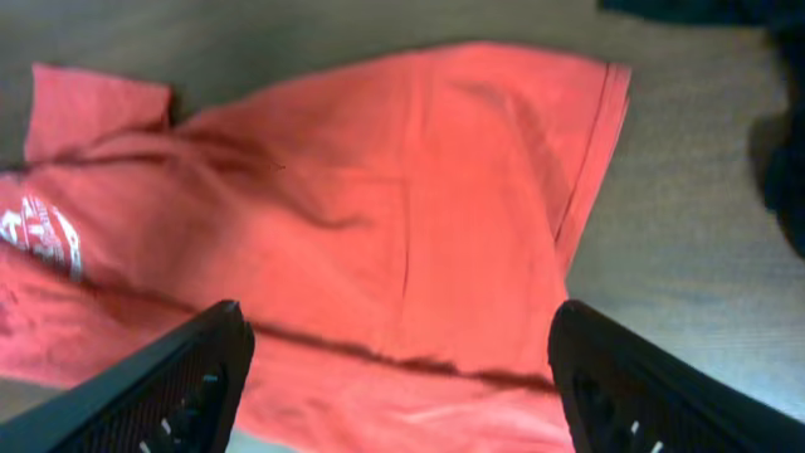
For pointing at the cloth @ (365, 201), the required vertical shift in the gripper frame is down.
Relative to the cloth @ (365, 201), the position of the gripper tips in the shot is lower.
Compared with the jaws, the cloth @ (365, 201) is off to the left.
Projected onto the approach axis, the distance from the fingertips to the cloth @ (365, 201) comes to 9.3 in.
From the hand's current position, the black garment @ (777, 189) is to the right.
